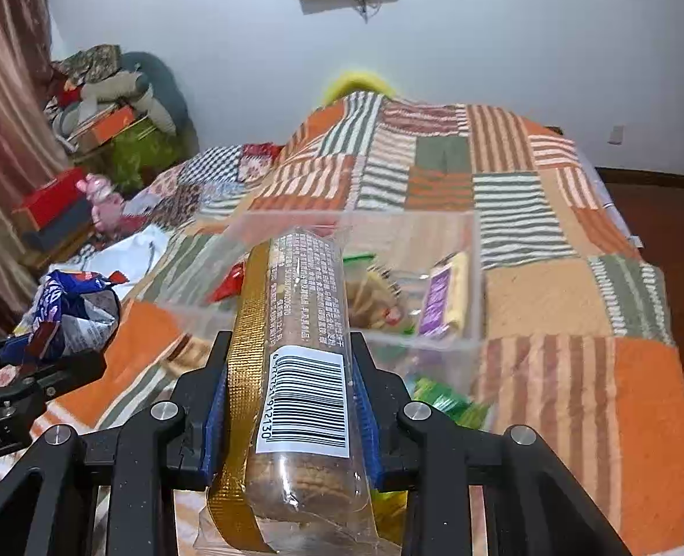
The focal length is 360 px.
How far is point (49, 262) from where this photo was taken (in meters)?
0.873

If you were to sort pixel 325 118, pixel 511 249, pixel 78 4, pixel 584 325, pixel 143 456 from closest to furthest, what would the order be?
1. pixel 143 456
2. pixel 584 325
3. pixel 511 249
4. pixel 325 118
5. pixel 78 4

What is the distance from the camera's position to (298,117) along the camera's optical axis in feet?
5.146

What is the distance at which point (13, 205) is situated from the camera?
1.150m

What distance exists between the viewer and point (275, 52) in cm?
135.5

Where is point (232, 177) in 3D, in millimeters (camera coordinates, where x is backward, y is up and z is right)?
(-1054, 313, -338)

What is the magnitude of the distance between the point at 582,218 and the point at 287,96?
1.436 m

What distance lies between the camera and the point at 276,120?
159.8 centimetres

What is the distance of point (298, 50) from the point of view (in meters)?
1.341

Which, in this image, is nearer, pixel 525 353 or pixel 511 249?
pixel 525 353

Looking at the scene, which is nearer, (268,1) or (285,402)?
(285,402)

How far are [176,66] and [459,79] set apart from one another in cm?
136.0

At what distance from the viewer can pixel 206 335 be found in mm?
270

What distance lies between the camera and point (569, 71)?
44.91 inches

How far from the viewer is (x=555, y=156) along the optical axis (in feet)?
1.789

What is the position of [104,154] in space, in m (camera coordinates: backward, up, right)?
(-1.305, 0.560, -1.063)

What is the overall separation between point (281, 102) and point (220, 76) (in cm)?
33.5

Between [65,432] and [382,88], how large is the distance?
5.310 feet

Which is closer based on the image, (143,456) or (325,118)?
(143,456)

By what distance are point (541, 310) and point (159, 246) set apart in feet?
2.570

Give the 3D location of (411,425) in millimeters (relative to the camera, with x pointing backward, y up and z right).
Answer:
(-77, -34, 17)

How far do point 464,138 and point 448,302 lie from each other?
0.492 metres

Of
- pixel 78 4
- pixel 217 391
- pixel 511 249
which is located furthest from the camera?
pixel 78 4
